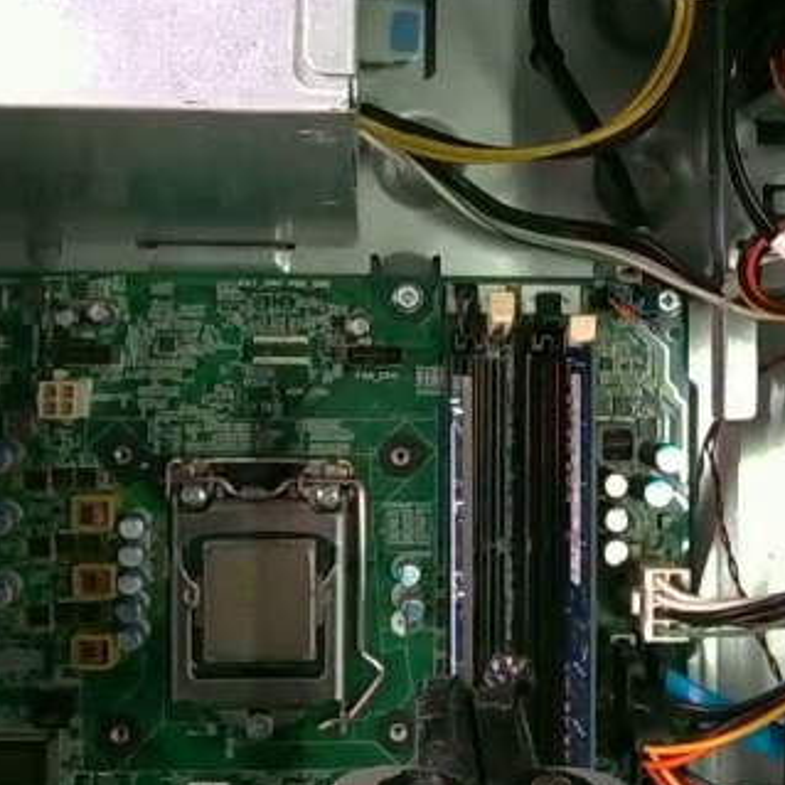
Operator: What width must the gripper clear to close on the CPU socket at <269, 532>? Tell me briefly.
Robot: About 4.8 cm, judging by the image.
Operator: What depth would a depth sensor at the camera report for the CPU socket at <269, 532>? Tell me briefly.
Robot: 26.0 cm or so.
